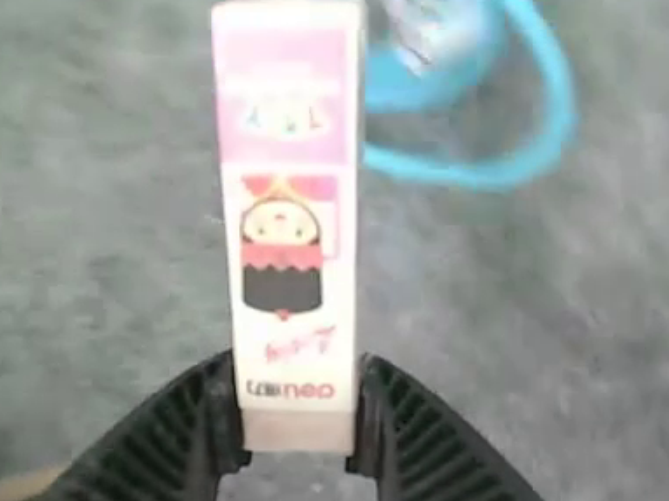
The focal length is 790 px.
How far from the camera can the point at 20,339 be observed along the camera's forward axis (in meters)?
0.218

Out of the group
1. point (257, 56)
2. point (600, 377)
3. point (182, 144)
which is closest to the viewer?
point (257, 56)

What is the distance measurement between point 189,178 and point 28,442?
0.287ft

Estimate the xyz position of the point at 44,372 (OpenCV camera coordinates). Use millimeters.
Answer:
(-80, 34, 221)

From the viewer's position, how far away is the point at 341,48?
0.310 ft

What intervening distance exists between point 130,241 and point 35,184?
0.028 metres

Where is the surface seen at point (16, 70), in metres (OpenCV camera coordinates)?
(-0.082, -0.046, 0.205)

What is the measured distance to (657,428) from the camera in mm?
245

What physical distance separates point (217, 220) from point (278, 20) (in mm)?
128

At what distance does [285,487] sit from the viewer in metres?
0.234

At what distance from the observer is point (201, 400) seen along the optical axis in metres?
0.113

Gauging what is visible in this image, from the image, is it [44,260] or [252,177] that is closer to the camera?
[252,177]

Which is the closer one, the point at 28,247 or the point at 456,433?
the point at 456,433

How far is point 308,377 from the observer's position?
0.384ft

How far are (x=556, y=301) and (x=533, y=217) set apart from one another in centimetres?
2.7

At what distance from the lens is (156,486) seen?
9.6 cm

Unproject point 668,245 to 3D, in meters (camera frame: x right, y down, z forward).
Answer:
(0.100, -0.002, 0.234)

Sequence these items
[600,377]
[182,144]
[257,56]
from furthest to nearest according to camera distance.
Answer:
[600,377] → [182,144] → [257,56]

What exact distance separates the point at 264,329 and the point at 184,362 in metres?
0.117

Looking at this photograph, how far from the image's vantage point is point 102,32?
0.675 ft

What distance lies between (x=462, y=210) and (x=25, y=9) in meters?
0.127

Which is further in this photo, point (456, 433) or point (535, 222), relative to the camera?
point (535, 222)

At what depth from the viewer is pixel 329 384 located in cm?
11.8
